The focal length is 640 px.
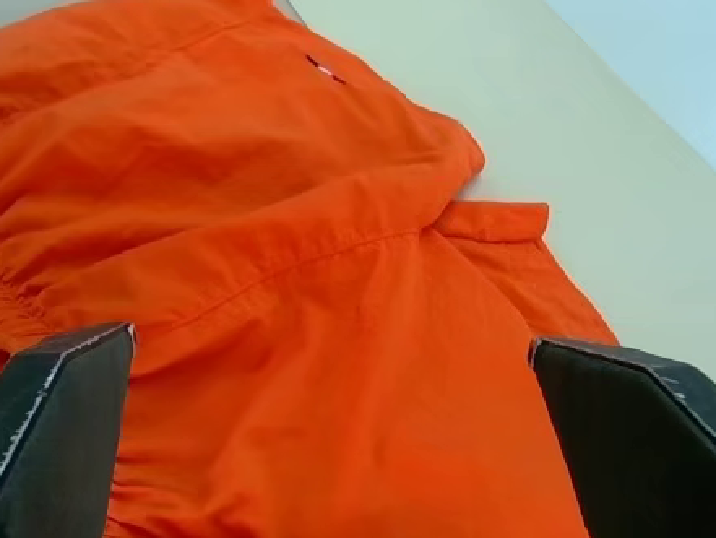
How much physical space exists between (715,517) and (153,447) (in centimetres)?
20.1

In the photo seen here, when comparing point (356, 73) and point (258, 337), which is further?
point (356, 73)

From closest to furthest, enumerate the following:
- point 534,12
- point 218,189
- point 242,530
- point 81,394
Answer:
point 81,394, point 242,530, point 218,189, point 534,12

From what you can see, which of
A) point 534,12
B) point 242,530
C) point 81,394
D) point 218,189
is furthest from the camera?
point 534,12

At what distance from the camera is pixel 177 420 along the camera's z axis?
0.783ft

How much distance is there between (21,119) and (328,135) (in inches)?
6.05

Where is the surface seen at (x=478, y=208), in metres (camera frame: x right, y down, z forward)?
(0.070, -0.035, 0.391)

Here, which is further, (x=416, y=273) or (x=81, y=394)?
(x=416, y=273)

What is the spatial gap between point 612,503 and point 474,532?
0.606ft

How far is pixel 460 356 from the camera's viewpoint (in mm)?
310

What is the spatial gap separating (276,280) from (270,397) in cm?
5.4

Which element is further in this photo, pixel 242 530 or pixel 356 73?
pixel 356 73

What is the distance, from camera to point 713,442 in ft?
0.219

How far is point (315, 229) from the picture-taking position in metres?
0.295

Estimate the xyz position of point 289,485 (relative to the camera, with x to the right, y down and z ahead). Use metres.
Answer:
(-0.026, 0.081, 0.234)

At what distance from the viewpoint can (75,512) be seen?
0.227 ft

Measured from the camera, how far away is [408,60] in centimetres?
49.8

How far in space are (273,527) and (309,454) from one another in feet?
0.109

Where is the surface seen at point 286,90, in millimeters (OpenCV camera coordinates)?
(-41, -101, 365)

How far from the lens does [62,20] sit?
1.076ft

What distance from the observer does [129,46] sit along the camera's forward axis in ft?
1.106

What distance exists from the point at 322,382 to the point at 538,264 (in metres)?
0.184

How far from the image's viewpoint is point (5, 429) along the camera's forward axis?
0.060m
